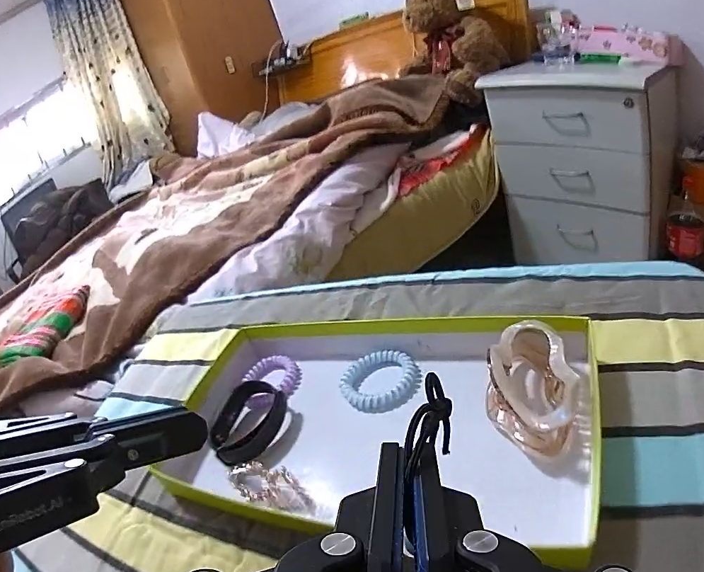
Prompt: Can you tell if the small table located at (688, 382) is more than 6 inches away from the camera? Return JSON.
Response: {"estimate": true}

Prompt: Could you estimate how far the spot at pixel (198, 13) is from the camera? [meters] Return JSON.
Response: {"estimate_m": 1.839}

